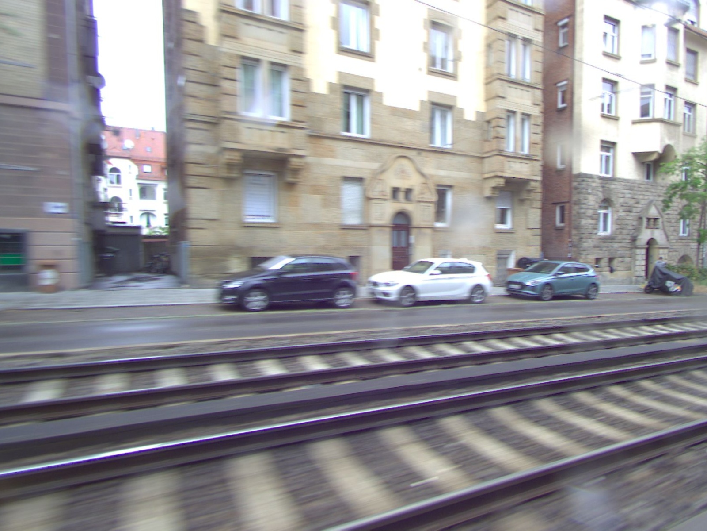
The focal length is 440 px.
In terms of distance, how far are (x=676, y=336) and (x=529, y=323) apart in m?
2.62

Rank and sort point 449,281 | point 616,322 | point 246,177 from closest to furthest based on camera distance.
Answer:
point 616,322 < point 449,281 < point 246,177

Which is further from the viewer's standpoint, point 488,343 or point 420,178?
point 420,178

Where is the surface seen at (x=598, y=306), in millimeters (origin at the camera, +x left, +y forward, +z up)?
(-7558, 12975, -1206)

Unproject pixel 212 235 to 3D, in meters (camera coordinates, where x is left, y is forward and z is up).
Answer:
(4.77, 15.17, 0.97)

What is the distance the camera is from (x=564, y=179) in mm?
23968

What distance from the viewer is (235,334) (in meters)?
7.07

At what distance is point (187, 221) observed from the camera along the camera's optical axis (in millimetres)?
14811

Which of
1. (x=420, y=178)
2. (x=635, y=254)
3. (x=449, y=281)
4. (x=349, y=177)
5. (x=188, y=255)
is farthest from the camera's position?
(x=635, y=254)

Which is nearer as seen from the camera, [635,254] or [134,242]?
[635,254]

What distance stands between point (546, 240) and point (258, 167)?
17.5 meters

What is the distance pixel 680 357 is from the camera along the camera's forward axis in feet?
20.9

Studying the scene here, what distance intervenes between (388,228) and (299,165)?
4.58 meters

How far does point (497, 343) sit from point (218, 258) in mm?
10595

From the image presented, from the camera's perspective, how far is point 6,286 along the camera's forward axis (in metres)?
10.8

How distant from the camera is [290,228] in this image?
16.4 meters

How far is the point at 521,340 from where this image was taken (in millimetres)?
6887

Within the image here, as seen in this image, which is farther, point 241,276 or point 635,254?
point 635,254

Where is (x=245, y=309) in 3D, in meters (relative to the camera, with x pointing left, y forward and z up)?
(2.46, 10.10, -0.96)

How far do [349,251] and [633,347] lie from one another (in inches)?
475

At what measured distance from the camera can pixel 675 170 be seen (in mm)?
23345

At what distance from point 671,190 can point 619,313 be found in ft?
54.1

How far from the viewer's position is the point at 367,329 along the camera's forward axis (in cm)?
753
